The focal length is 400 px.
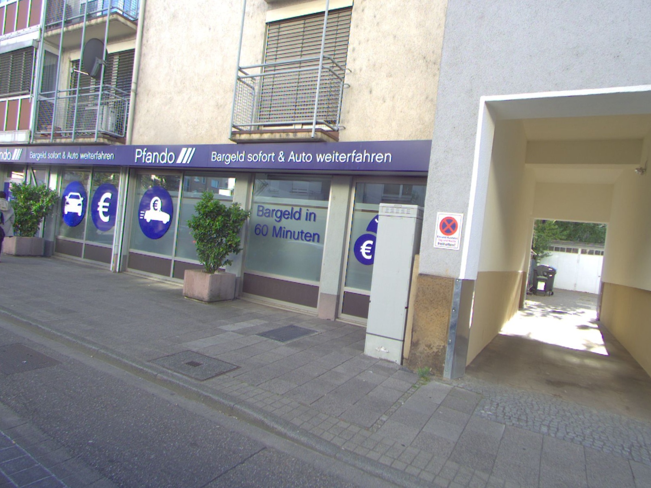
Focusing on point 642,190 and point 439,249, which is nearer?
point 439,249

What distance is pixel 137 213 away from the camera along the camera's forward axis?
10.0 meters

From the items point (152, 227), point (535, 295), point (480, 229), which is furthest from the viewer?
point (535, 295)

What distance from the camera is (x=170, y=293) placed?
7.88 meters

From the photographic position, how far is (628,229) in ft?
29.1

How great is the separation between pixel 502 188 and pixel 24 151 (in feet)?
40.6

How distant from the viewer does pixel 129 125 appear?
9.88 meters

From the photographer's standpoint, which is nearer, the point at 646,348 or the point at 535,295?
the point at 646,348

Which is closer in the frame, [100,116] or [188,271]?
[188,271]

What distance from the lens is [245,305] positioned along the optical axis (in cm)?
754

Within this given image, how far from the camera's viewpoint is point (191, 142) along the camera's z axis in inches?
350

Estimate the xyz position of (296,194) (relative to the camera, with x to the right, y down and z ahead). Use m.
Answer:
(-0.70, -1.15, 9.95)

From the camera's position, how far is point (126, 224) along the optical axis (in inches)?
388

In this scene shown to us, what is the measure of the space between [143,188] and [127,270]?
1.96m

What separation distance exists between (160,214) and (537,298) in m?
16.2

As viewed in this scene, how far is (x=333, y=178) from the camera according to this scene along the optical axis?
7.12 m

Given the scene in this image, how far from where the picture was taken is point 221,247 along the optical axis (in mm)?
7520

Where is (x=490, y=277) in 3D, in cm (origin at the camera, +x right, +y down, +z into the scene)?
(254, 49, 605)

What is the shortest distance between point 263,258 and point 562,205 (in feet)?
33.7

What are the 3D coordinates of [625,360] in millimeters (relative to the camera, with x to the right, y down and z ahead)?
(5064, 1895, 6525)

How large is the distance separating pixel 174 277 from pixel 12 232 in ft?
13.3

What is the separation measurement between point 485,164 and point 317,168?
2.84m

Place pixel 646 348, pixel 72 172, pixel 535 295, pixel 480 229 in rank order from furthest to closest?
1. pixel 535 295
2. pixel 72 172
3. pixel 646 348
4. pixel 480 229
